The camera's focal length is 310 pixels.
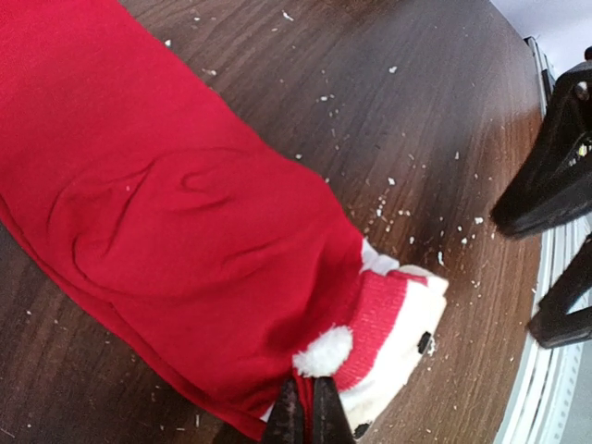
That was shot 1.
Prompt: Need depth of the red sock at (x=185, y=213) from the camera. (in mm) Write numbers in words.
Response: Ninety-three millimetres

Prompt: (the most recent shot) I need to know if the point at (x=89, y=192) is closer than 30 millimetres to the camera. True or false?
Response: False

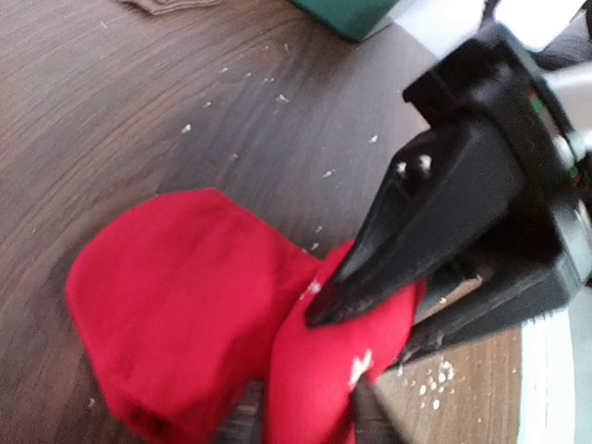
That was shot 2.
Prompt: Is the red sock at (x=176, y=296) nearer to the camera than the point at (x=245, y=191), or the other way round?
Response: The red sock at (x=176, y=296)

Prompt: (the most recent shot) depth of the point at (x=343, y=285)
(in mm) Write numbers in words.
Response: Ninety-two millimetres

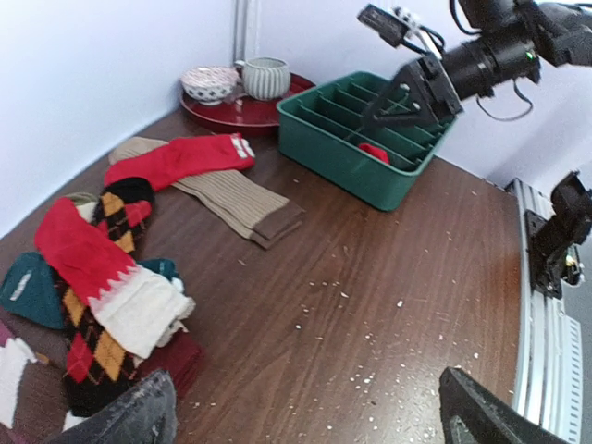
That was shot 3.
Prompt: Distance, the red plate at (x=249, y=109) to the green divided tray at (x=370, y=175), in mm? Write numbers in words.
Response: Three hundred seventeen millimetres

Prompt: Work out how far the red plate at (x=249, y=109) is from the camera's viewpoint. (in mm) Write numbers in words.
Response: Five hundred eighty-nine millimetres

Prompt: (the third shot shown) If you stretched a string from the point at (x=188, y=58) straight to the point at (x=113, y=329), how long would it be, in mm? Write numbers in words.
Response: Five hundred fifty millimetres

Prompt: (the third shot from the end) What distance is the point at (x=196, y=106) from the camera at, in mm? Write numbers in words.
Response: One hundred three millimetres

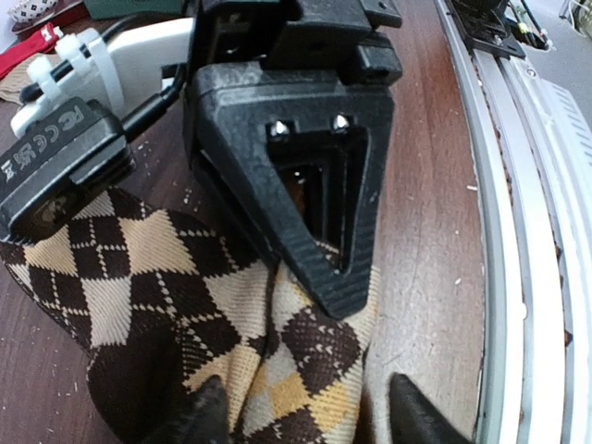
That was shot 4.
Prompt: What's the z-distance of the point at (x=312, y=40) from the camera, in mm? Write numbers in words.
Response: Seventy-five millimetres

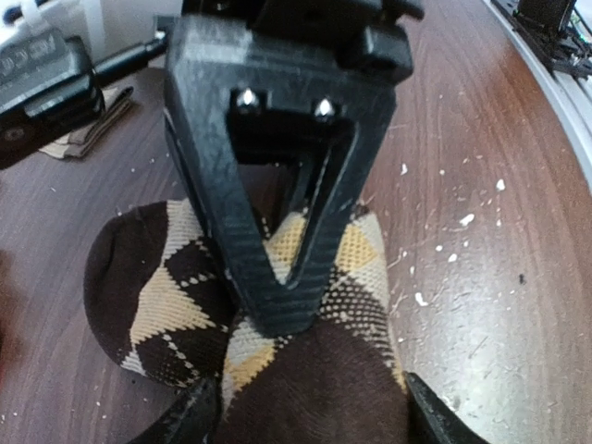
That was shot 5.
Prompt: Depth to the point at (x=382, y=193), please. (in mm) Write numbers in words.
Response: One hundred forty-three millimetres

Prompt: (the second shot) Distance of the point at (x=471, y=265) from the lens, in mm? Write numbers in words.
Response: One hundred eleven millimetres

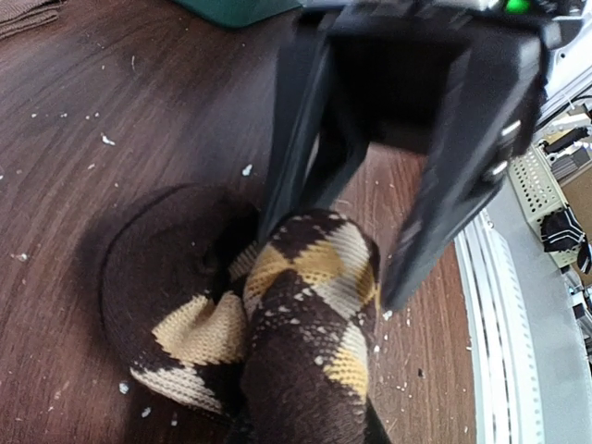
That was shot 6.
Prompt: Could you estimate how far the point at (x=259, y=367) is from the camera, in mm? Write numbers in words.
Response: Sixty-four millimetres

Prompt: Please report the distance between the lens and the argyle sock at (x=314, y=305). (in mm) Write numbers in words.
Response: Seventy-three millimetres

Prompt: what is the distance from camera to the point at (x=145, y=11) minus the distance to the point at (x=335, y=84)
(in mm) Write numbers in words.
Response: Fifty-six millimetres

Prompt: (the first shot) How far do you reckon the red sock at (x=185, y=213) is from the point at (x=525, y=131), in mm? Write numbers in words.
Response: Two hundred ninety-nine millimetres

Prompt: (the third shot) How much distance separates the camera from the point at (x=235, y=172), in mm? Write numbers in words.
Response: Four hundred thirty-five millimetres

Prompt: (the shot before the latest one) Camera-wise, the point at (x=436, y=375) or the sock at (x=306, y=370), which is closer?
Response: The sock at (x=306, y=370)

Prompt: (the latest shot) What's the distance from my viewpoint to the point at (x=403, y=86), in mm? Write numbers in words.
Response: Ninety-nine millimetres

